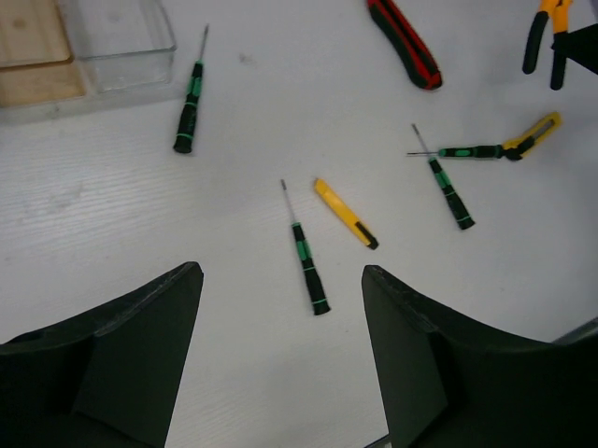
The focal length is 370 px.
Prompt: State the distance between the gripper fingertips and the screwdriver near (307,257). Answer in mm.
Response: About 230 millimetres

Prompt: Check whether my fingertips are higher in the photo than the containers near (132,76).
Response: No

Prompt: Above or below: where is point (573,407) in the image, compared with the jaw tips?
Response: Below

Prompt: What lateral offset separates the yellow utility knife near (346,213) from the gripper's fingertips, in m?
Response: Right 0.06 metres

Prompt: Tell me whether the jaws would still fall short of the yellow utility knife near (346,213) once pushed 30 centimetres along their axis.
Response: No

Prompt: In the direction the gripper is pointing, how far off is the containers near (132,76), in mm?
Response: About 242 millimetres

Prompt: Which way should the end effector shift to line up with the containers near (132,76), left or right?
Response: Left

